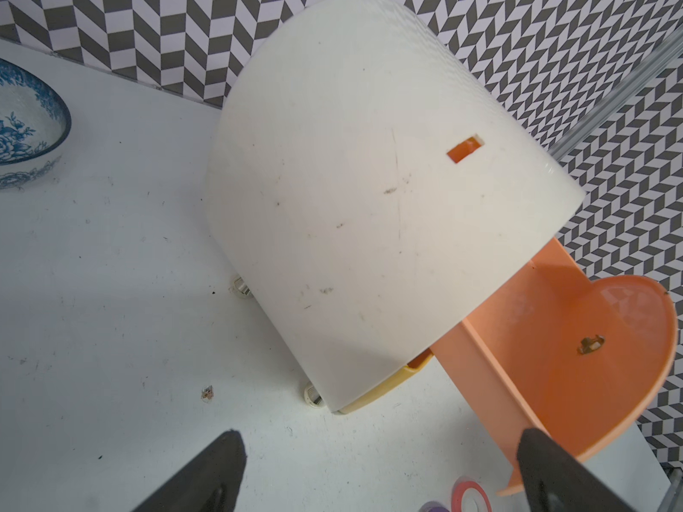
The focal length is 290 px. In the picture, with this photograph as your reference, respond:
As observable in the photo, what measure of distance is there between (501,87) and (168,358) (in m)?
0.697

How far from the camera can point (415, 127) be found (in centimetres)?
14.0

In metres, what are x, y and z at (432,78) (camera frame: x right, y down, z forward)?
(0.049, -0.087, 0.152)

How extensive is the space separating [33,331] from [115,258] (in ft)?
0.239

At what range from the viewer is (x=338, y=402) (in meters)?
0.172

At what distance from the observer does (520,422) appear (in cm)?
11.9

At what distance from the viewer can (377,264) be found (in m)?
0.135

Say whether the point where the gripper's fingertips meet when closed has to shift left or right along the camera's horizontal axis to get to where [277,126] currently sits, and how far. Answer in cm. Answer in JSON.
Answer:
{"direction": "left", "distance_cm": 4.1}

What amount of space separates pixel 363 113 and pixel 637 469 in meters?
0.759

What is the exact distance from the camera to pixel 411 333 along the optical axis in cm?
12.7

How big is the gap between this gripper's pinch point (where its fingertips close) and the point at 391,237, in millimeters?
77

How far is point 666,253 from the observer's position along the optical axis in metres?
0.559

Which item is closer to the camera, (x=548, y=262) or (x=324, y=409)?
(x=548, y=262)

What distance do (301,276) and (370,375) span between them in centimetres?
6.2

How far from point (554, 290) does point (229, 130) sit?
0.286 meters

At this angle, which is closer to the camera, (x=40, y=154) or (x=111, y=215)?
(x=40, y=154)

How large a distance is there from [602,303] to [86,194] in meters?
0.455

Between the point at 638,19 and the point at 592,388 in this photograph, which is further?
the point at 638,19

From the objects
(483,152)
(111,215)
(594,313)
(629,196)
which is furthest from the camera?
(629,196)

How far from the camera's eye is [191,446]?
0.724ft

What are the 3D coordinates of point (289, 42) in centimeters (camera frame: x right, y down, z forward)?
(-2.6, -10.2, 15.6)

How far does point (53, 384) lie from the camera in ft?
0.690

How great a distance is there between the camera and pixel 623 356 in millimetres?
141

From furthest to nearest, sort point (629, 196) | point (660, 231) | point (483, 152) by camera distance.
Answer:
1. point (629, 196)
2. point (660, 231)
3. point (483, 152)

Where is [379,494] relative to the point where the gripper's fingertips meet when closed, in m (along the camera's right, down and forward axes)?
(0.028, 0.157, 0.167)

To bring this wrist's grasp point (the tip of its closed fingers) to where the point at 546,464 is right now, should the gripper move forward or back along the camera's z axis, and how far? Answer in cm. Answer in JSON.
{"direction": "back", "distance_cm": 2.4}

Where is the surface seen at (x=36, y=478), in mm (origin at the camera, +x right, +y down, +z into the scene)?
(-186, 128, 184)
